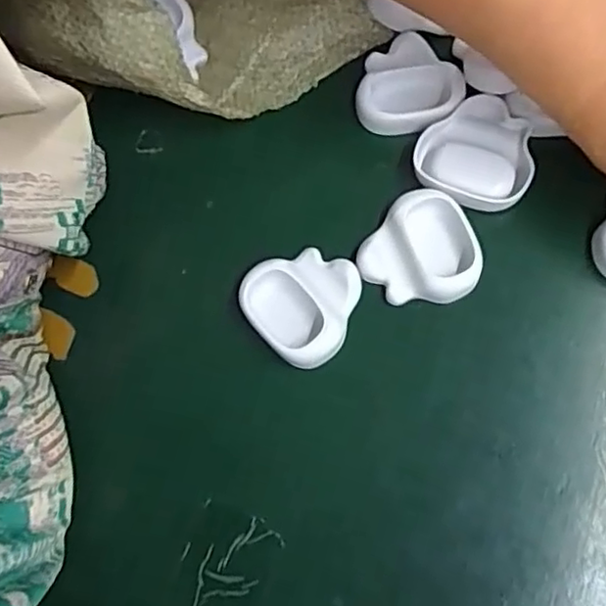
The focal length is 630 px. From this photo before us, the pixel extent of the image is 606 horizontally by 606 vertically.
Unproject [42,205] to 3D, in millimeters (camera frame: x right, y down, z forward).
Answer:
(-121, -45, 294)

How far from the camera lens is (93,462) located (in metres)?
0.33

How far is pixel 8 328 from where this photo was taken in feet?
1.00

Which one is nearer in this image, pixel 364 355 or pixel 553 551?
pixel 553 551

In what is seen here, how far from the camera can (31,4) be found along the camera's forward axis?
33.4 centimetres

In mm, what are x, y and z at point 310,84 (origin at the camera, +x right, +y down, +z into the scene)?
(5, -133, 387)

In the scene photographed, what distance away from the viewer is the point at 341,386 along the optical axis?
1.115 ft

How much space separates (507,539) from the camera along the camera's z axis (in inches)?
12.02

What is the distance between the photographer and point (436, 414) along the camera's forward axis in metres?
0.33

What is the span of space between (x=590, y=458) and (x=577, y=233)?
12.0cm

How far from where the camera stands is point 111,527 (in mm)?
316

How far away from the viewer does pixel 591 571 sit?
0.30 meters

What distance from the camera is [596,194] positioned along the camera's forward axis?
1.144 feet

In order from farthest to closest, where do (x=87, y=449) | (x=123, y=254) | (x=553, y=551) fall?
(x=123, y=254), (x=87, y=449), (x=553, y=551)

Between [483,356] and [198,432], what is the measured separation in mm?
156

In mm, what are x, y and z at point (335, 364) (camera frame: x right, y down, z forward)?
(17, 33, 343)

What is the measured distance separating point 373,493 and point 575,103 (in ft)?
0.69

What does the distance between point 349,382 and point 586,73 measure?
0.607ft

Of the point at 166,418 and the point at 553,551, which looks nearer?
the point at 553,551

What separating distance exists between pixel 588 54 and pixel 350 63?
15.1cm

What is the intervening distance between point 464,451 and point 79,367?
0.21 meters

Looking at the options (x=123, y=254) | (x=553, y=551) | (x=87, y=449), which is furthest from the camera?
(x=123, y=254)

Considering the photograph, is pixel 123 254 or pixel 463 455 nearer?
pixel 463 455
